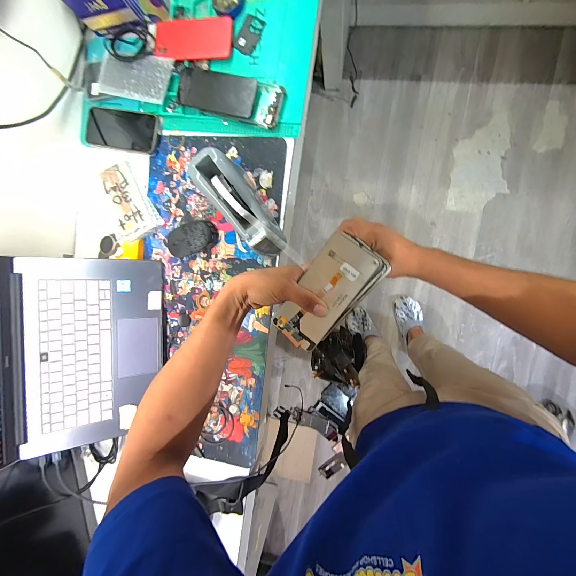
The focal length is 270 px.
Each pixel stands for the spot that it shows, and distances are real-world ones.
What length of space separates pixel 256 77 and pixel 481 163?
1.102 metres

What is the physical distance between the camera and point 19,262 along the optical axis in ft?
1.512

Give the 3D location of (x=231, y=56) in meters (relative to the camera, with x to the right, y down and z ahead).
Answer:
(-0.113, -0.460, 0.540)

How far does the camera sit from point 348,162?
125.9 cm

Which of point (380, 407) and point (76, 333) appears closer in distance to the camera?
point (76, 333)

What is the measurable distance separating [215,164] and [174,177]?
0.168 metres

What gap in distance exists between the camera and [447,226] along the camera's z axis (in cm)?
120.4

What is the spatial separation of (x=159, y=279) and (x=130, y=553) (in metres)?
0.450

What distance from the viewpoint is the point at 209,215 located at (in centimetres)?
56.6

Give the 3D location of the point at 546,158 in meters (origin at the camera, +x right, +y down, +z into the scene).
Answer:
(1.073, -0.537, 1.129)

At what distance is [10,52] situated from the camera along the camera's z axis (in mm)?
457

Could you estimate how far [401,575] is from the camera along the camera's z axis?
175 millimetres

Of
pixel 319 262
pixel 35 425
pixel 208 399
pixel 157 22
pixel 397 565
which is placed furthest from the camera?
pixel 157 22

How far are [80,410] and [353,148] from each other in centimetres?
134.7

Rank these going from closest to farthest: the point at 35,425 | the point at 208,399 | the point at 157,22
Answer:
the point at 208,399 < the point at 35,425 < the point at 157,22

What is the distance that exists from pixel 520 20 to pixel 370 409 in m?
1.639

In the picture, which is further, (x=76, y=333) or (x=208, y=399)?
(x=76, y=333)

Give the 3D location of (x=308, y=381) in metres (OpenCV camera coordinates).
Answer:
(0.098, 0.459, 1.329)

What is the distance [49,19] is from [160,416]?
75.5 cm

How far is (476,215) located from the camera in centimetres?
117.6

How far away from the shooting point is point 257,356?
55.8 cm

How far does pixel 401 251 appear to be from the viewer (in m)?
0.394

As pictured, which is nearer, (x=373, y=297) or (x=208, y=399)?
(x=208, y=399)
